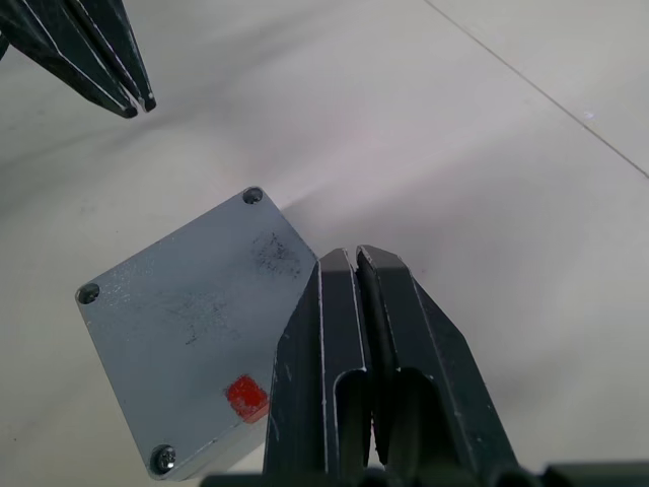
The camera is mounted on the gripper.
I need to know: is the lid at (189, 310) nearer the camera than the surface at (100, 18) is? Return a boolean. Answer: false
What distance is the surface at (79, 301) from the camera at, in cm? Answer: I'd say 12.4 cm.
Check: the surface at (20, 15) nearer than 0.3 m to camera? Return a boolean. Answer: true
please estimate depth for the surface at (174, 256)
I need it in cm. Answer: It's roughly 13.0 cm from the lens.
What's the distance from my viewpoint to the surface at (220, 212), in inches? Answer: It's 5.5 in away.
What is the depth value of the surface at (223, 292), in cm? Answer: 12.7 cm, roughly.
